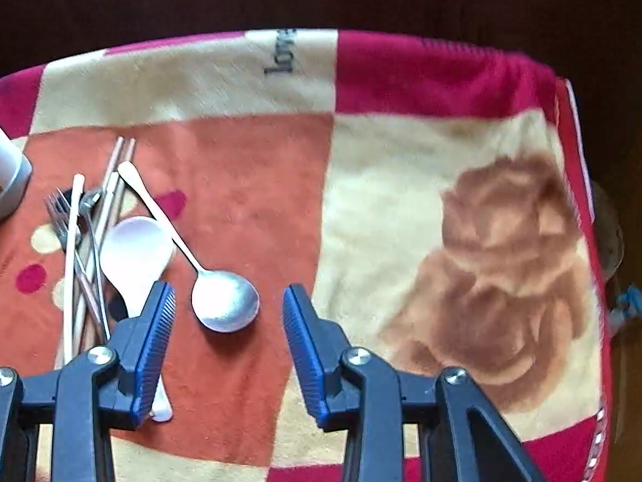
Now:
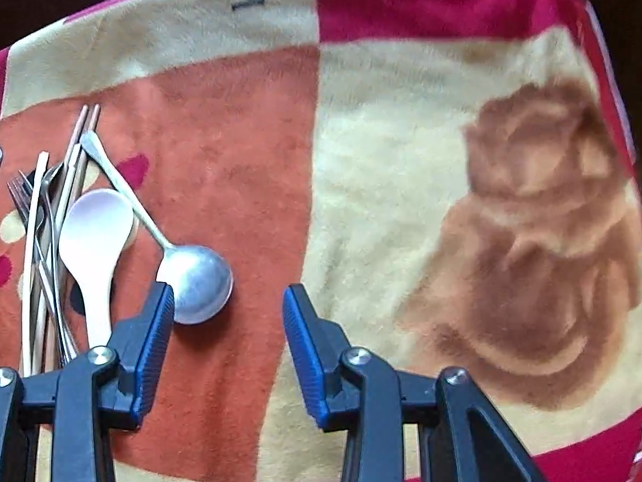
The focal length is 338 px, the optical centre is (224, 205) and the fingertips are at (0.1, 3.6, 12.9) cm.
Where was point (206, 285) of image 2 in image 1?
[235, 303]
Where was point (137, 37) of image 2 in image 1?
[176, 83]
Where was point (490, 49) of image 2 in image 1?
[474, 127]
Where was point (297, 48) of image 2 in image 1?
[316, 115]
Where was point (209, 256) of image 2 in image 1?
[237, 280]
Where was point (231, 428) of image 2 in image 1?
[252, 416]
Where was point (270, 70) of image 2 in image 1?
[292, 131]
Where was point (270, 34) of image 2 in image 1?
[294, 100]
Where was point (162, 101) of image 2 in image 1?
[196, 145]
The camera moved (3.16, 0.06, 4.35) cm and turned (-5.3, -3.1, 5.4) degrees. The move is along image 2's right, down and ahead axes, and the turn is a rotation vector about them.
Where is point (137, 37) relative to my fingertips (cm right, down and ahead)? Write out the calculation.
Match in image 1: (176, 83)
Lens distortion: too large to triangulate
Estimated depth ≈ 25.1 cm
Right of the camera ≈ -7.3 cm
Down from the camera ≈ -14.0 cm
Offset = (right, down, depth) − fingertips = (-7.3, -14.0, 25.1) − (0.1, 3.6, 12.9) = (-7.4, -17.6, 12.2) cm
Between the fingers? no
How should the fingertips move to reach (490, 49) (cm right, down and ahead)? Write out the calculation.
Match in image 1: (474, 127)
Lens distortion: too large to triangulate
Estimated depth ≈ 15.9 cm
Right of the camera ≈ 18.4 cm
Down from the camera ≈ -10.7 cm
Offset = (right, down, depth) − fingertips = (18.4, -10.7, 15.9) − (0.1, 3.6, 12.9) = (18.3, -14.3, 3.0) cm
Between the fingers? no
